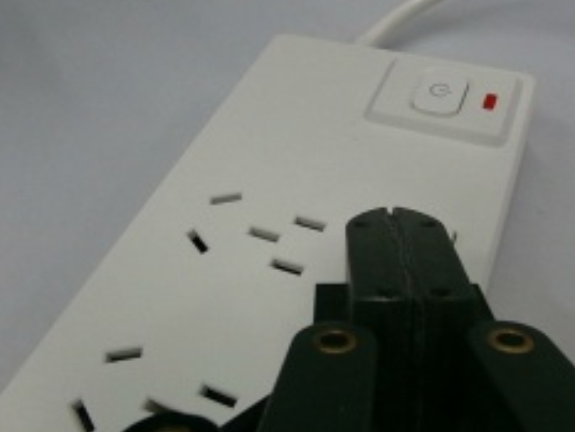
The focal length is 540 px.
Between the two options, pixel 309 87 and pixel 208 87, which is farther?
pixel 208 87

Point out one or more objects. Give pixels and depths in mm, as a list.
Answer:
- power switch (440,95): 143 mm

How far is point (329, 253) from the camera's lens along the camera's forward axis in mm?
120

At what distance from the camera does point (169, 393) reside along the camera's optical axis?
107 millimetres

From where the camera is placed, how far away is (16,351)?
0.15 metres

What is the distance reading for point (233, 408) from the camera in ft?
0.34

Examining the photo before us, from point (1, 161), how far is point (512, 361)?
7.42 inches

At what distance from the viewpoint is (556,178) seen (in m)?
0.15

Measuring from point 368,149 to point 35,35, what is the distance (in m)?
0.18

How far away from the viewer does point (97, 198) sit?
17.8cm

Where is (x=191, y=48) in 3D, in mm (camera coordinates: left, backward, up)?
(38, -224, 68)

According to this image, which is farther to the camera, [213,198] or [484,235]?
[213,198]

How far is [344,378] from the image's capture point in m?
0.06

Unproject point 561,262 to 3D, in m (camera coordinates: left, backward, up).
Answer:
(-0.072, -0.135, -0.012)

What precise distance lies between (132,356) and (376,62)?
0.346 ft

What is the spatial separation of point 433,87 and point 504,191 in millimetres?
39

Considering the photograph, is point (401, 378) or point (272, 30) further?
point (272, 30)

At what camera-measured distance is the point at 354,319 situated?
0.253ft
